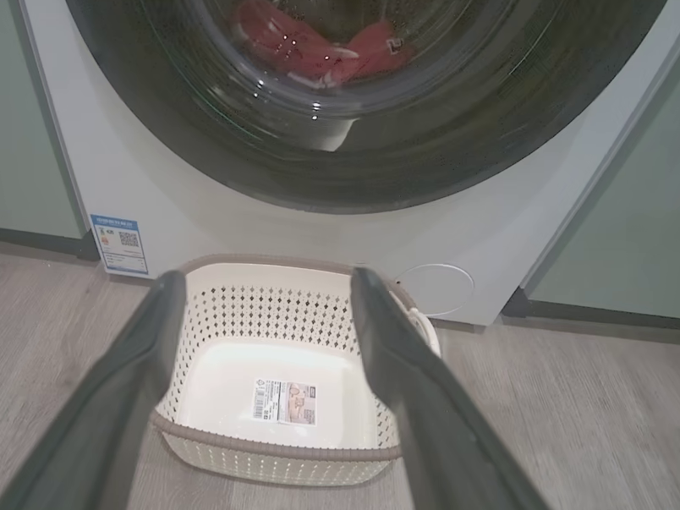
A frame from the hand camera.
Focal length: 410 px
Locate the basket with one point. 272,447
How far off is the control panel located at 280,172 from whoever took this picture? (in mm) I don't see the control panel anywhere in the frame.
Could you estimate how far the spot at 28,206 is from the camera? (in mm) 552 mm or so.
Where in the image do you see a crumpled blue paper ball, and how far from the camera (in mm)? This photo doesn't show any crumpled blue paper ball.
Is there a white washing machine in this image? Yes
